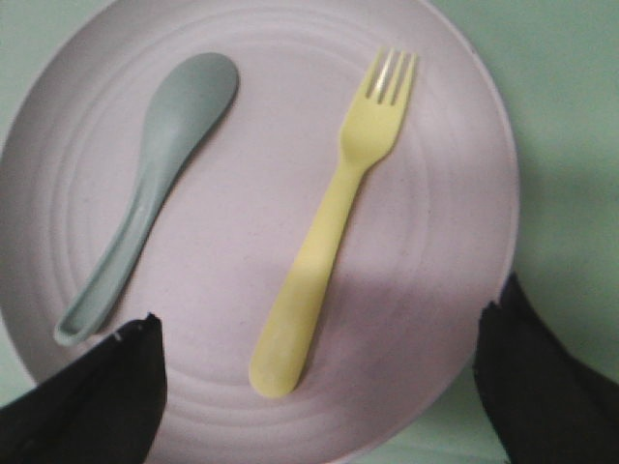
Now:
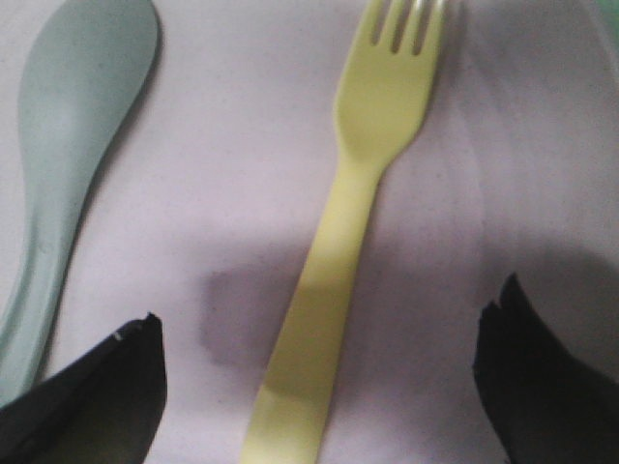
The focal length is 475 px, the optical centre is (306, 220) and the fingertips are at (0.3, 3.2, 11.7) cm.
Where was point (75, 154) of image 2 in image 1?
[175, 146]
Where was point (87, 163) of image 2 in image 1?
[181, 154]
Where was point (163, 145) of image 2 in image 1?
[229, 149]
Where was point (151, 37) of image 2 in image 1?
[233, 83]
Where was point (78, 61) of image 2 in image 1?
[189, 91]
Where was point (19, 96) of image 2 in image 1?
[148, 108]
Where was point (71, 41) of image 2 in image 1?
[187, 79]
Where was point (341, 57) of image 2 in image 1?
[348, 104]
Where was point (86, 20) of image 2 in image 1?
[197, 69]
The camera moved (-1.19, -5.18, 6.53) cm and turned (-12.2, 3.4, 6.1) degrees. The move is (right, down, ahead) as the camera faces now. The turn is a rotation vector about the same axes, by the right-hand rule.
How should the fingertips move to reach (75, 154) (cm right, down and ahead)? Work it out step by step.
Match in image 1: (175, 146)
Lens distortion: small
Corrected for the turn = (175, 146) rotated by (12.2, -3.4, -6.1) degrees = (122, 52)
Shift in y = 52 - 154 = -102 px
Pixels from centre = 52 - 220 = -168 px
Depth = (focal length * move down - pixels from centre * move ahead) / shift = (475 * (-5.18) - (-168) * 6.53) / (-102) = (-2460.5 - (-1097.04)) / (-102) = -1363.46 / (-102) = 13.4 cm
Right of the camera = (x - centre x) * depth / focal length = (75 - 306) * 13.4 / 475 = -6.5 cm
Down from the camera = (y - centre y) * depth / focal length = (154 - 220) * 13.4 / 475 = -1.9 cm
Offset = (right, down, depth) - fingertips = (-6.5, -1.9, 13.4) - (0.3, 3.2, 11.7) = (-6.8, -5.1, 1.7) cm
Is that point where the fingertips would close? no
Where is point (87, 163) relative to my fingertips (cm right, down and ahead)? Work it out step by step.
Match in image 1: (181, 154)
Lens distortion: small
Corrected for the turn = (181, 154) rotated by (12.2, -3.4, -6.1) degrees = (130, 61)
Shift in y = 61 - 163 = -102 px
Pixels from centre = 61 - 220 = -159 px
Depth = (focal length * move down - pixels from centre * move ahead) / shift = (475 * (-5.18) - (-159) * 6.53) / (-102) = (-2460.5 - (-1038.27)) / (-102) = -1422.23 / (-102) = 13.9 cm
Right of the camera = (x - centre x) * depth / focal length = (87 - 306) * 13.9 / 475 = -6.4 cm
Down from the camera = (y - centre y) * depth / focal length = (163 - 220) * 13.9 / 475 = -1.7 cm
Offset = (right, down, depth) - fingertips = (-6.4, -1.7, 13.9) - (0.3, 3.2, 11.7) = (-6.7, -4.9, 2.2) cm
Is that point where the fingertips would close? no
